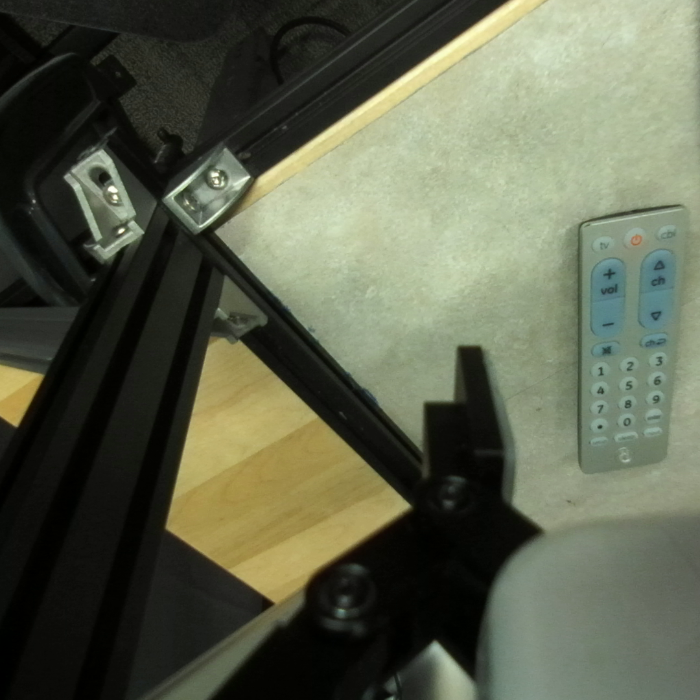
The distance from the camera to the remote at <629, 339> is 33.5 centimetres.
